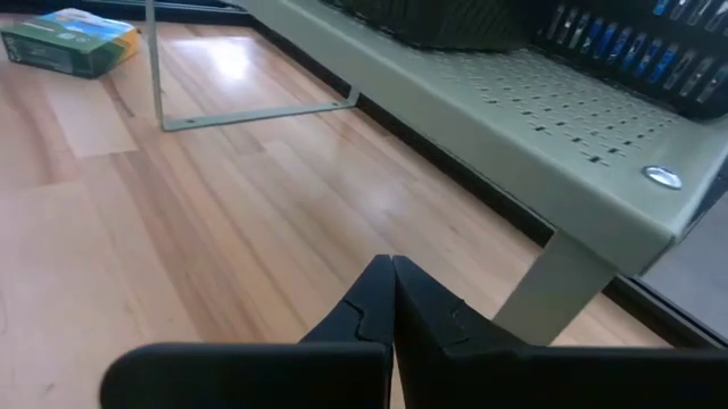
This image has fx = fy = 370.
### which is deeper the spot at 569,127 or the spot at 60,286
The spot at 60,286 is further away.

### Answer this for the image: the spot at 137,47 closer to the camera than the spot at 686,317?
nope

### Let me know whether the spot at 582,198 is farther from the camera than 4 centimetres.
yep

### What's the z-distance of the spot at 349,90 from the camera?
Estimated at 47.5 centimetres.

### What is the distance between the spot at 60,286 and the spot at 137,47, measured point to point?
Close to 34.1 centimetres.

